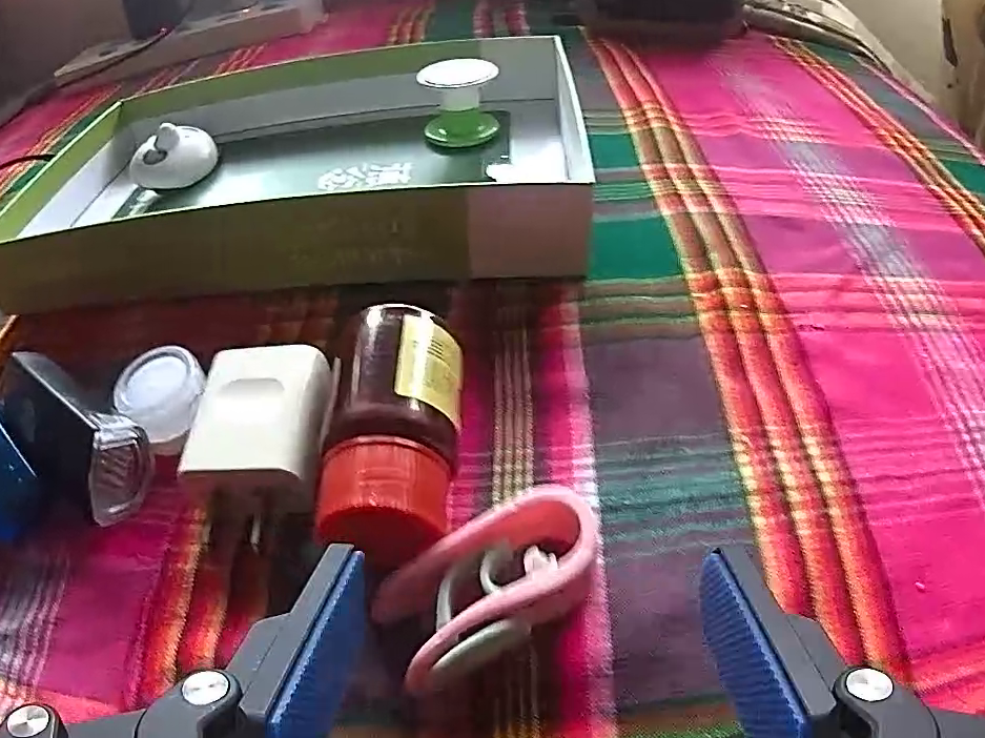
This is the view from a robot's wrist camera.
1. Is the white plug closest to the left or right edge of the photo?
left
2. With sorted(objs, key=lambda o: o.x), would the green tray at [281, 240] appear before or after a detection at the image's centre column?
before
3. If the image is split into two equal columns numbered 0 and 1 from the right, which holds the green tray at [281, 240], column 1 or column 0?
column 1
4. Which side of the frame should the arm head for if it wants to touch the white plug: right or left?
left
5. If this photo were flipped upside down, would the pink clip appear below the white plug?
no
